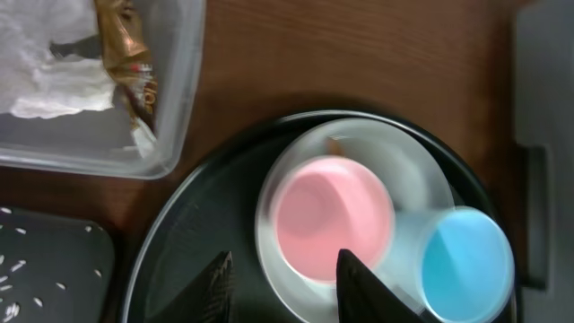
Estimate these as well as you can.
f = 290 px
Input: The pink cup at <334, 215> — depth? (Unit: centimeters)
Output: About 25.9 centimeters from the camera.
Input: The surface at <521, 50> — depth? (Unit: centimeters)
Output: About 33.2 centimeters from the camera.
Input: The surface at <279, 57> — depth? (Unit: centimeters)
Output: About 27.6 centimeters from the camera.
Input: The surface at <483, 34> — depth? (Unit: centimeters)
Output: About 33.5 centimeters from the camera.
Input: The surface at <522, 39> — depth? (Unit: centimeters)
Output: About 33.3 centimeters from the camera.
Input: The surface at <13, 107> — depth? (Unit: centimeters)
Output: About 19.5 centimeters from the camera.
